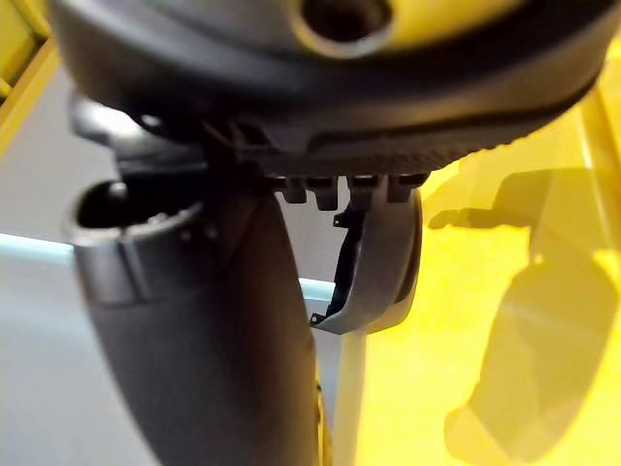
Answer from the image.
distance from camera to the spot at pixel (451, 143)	6.1 cm
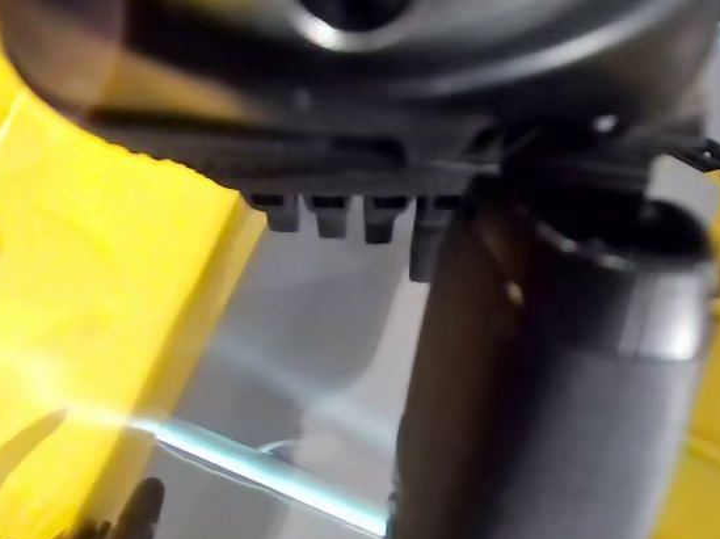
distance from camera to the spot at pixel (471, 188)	6.1 cm
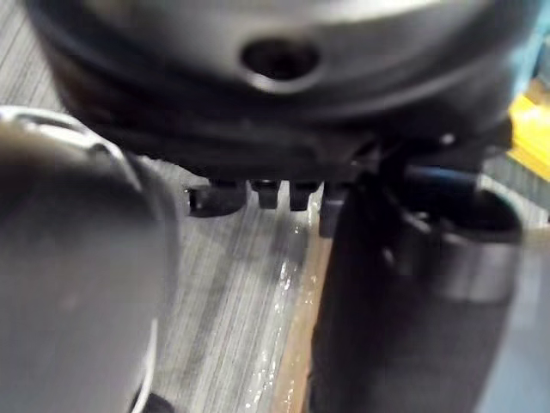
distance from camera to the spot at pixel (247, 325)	59.9 cm
